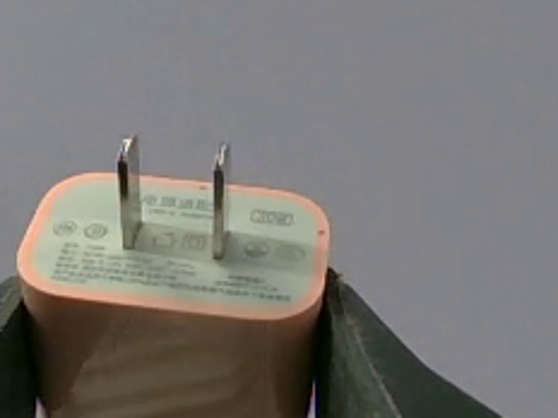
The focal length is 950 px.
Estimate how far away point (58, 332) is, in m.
0.13
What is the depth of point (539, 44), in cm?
56.0
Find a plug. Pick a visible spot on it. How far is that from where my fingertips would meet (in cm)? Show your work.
Where the fingertips would meet: pixel (175, 302), depth ≈ 14.9 cm
Plug: pixel (171, 287), depth ≈ 12.3 cm
Forward = object depth - fingertip depth = 12.3 - 14.9 = -2.6 cm
Right of the fingertips ≈ 0.1 cm
Down from the fingertips ≈ -0.5 cm
Total distance = √(forward² + right² + down²) = √((-2.6)² + 0.1² + (-0.5)²) = 2.6 cm
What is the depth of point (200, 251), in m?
0.13
